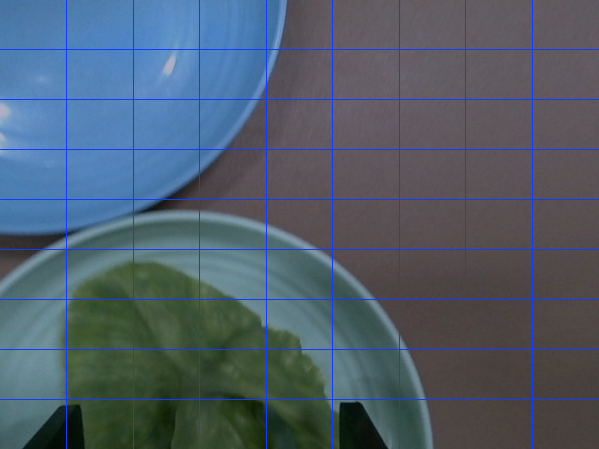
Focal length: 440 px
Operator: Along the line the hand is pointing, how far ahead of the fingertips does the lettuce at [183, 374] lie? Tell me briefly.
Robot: 0.3 inches or so.
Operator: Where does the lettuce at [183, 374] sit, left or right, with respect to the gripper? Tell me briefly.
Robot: Left!
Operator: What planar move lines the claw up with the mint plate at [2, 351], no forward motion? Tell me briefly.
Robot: Move 3.3 inches left and 0.7 inches up to align with the mint plate at [2, 351].
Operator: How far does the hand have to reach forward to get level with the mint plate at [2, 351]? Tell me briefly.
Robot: Approx. 0.4 inches.
